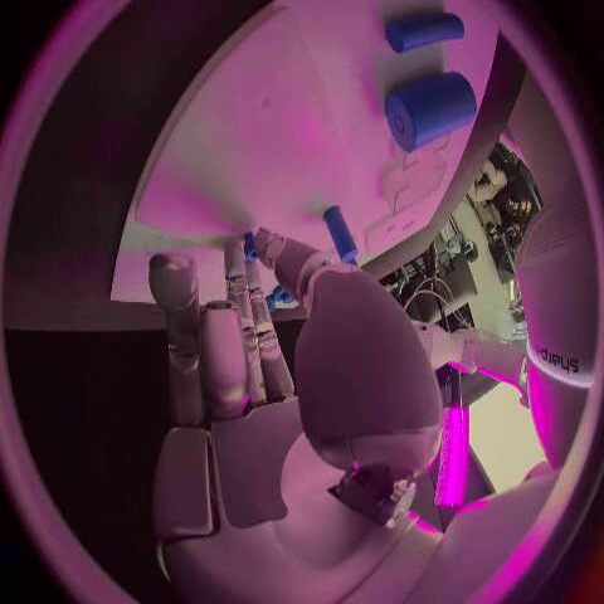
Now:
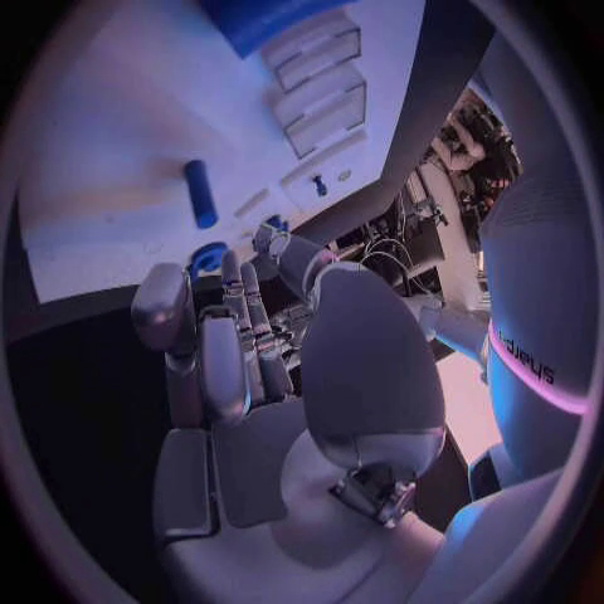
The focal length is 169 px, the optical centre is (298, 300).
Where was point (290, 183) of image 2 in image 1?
[373, 231]
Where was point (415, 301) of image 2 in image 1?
[456, 335]
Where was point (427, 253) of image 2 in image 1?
[461, 289]
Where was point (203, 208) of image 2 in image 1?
[350, 247]
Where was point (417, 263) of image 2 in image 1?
[454, 299]
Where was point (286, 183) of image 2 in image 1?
[370, 231]
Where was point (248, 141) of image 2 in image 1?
[363, 197]
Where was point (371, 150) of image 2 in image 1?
[429, 203]
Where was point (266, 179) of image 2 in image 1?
[359, 227]
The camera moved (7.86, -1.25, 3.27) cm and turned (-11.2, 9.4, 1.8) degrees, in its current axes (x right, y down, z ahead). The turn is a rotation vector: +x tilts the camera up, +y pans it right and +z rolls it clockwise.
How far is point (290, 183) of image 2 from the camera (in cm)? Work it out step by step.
In image 1: (373, 231)
Lens distortion: too large to triangulate
Depth: about 18.6 cm
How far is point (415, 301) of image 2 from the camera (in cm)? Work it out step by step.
In image 1: (456, 335)
Lens distortion: too large to triangulate
Depth: about 44.2 cm
